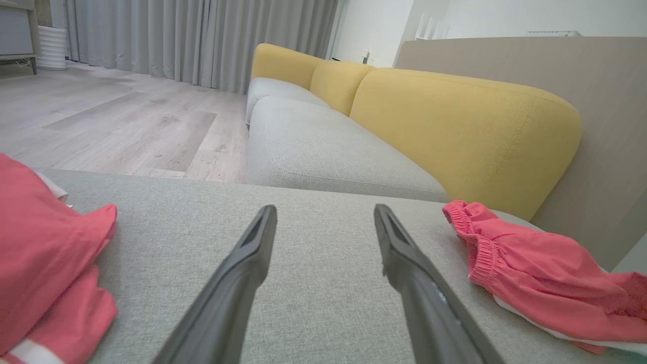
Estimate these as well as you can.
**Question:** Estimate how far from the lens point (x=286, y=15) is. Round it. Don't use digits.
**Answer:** Three hundred centimetres

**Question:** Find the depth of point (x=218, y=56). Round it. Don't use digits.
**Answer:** Three hundred two centimetres

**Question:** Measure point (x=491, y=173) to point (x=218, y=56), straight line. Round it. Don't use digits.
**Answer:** Three hundred thirty-seven centimetres

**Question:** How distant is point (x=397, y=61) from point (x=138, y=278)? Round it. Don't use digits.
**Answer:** One hundred ninety-seven centimetres

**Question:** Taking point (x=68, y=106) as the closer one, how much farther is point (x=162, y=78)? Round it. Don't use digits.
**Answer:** One hundred forty-seven centimetres

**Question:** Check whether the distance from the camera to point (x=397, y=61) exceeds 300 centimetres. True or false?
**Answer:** False

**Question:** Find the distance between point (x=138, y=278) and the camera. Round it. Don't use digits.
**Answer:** Eighteen centimetres

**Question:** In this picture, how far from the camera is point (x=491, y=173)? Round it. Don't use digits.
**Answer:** Sixty-nine centimetres

